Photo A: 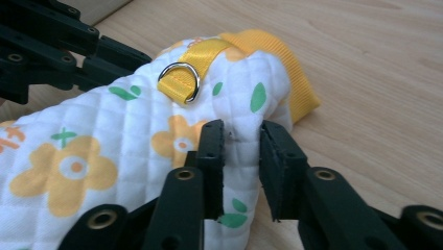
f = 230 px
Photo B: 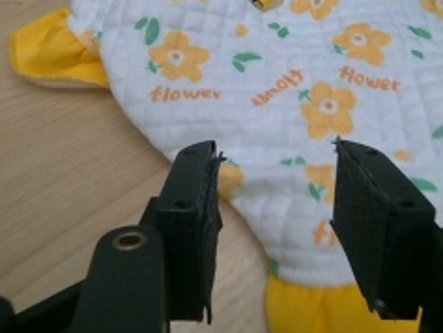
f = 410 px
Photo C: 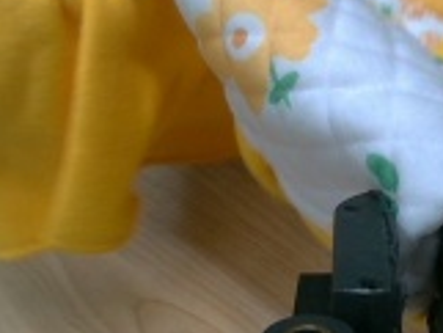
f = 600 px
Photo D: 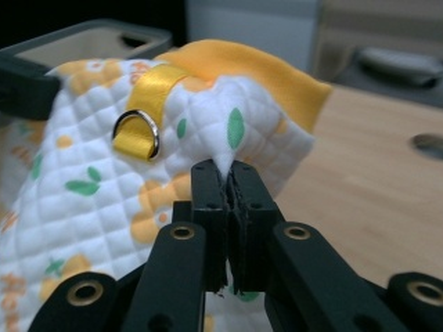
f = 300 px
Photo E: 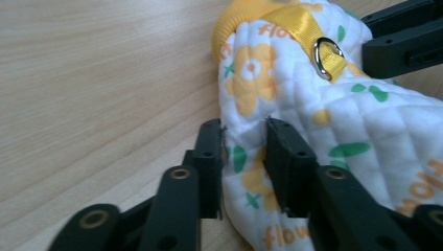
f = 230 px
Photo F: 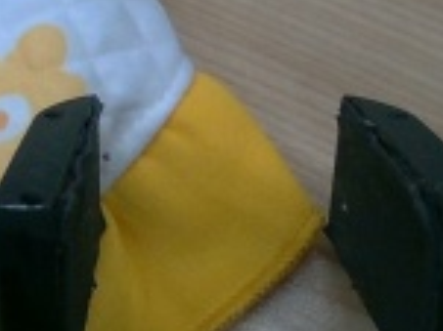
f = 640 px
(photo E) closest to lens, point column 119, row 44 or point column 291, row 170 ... Point column 291, row 170.
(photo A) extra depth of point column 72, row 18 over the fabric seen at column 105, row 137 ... 6.8 centimetres.
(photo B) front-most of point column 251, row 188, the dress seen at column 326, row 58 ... Point column 251, row 188.
